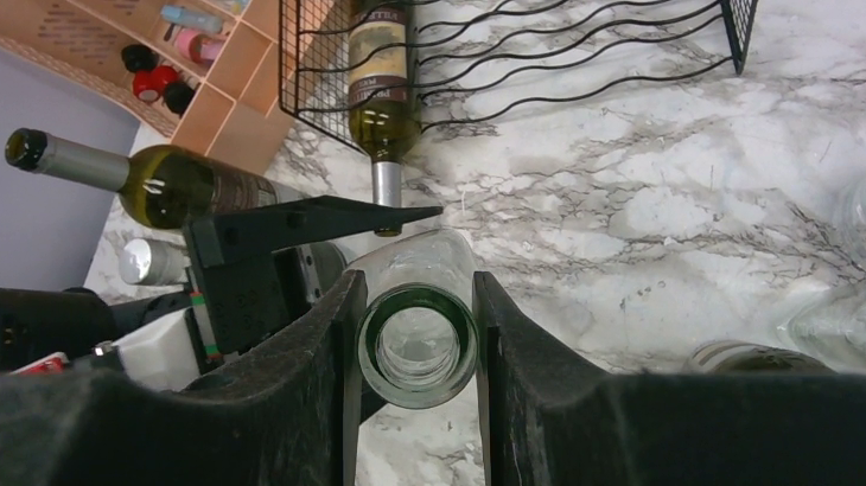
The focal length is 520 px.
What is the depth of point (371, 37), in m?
0.503
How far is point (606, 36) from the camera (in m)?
0.493
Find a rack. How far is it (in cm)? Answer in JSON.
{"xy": [634, 14], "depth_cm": 48.6}
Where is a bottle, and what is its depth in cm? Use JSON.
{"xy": [172, 184], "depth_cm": 41.4}
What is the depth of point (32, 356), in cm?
21.5
